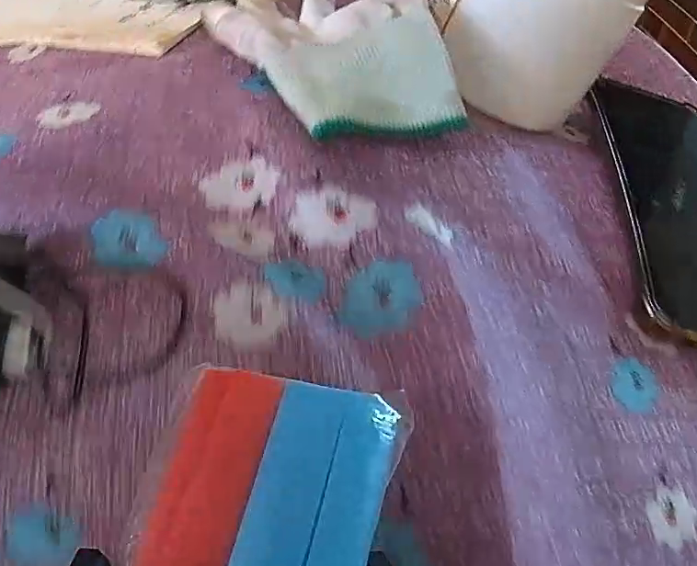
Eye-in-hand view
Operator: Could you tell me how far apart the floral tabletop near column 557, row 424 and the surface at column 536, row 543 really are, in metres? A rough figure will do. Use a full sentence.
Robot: The actual distance between the floral tabletop near column 557, row 424 and the surface at column 536, row 543 is close to 0.04 meters.
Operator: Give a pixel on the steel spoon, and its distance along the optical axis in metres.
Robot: I can't find the steel spoon in this picture.
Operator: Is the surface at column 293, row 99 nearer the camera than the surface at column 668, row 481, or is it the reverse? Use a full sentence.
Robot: Of the surface at column 293, row 99 and the surface at column 668, row 481, the shallower in depth is the surface at column 668, row 481.
